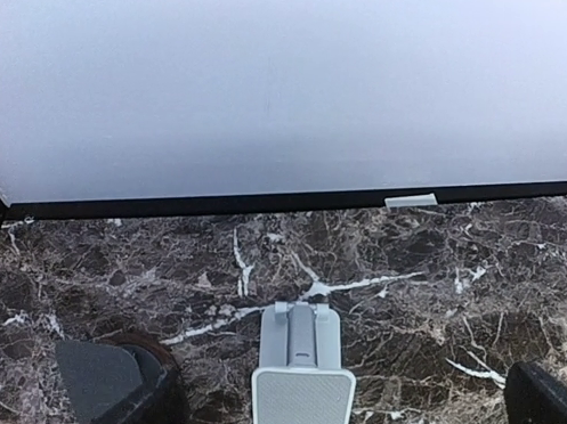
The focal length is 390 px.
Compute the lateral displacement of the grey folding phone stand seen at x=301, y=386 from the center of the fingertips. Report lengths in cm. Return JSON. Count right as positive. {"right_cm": -2.7}
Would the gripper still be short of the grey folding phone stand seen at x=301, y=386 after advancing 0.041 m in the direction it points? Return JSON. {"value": true}
